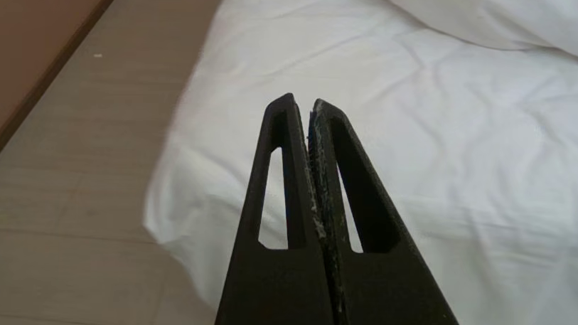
### From this vantage point, how far off is the surface at (x=82, y=6)?
(A) 1559 mm (B) 716 mm
A

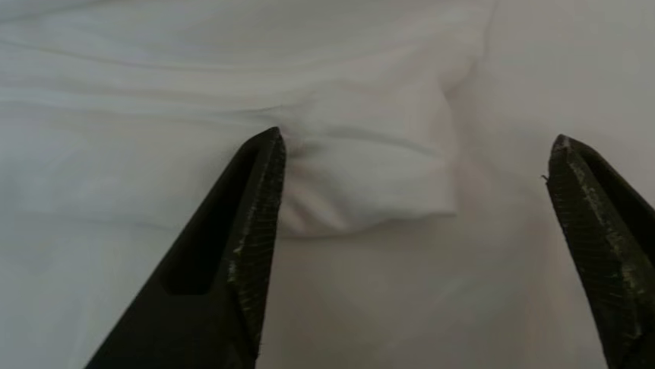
### From this vantage point, how far off is the surface at (x=393, y=224)?
(A) 131 mm (B) 233 mm
A

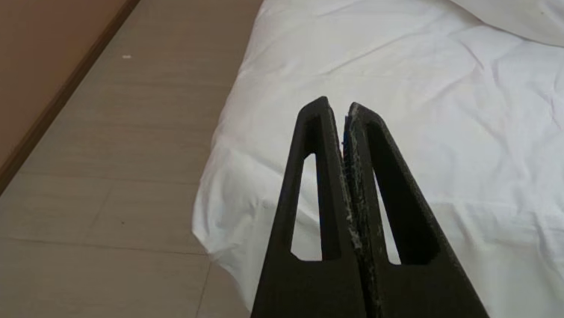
### From this vantage point, how far off is the surface at (x=146, y=23)?
(A) 1710 mm (B) 8043 mm (C) 3708 mm
A

